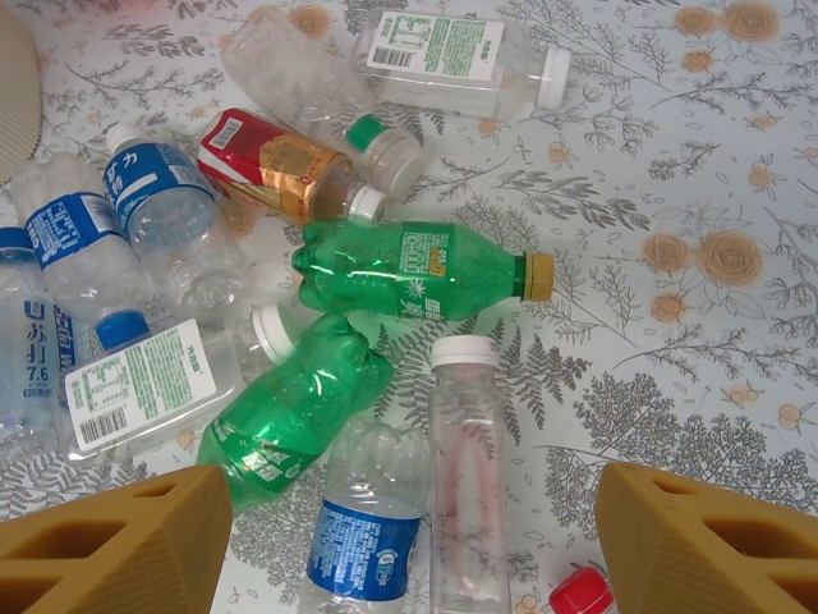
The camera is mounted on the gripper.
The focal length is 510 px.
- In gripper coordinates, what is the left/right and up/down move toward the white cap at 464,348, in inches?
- 1.2 inches right, 3.0 inches down.
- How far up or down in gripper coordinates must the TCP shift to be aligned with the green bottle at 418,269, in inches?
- 1.5 inches down.
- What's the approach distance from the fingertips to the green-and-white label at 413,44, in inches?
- 13.6 inches.
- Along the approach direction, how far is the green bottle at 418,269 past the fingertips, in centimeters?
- 20.5 centimeters.
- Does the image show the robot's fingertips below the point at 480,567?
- No.
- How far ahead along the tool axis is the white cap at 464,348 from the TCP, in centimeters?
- 17.6 centimeters.
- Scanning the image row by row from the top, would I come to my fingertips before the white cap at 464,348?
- No.
